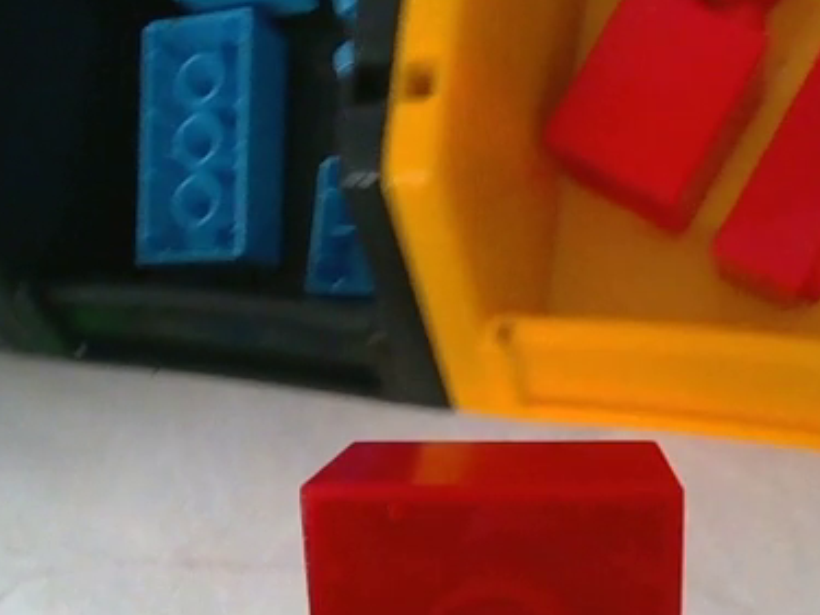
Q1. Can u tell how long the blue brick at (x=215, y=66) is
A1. 65 millimetres.

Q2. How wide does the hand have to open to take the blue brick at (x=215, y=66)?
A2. 37 millimetres.

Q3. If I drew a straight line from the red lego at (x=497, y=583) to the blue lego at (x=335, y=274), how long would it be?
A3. 153 millimetres.

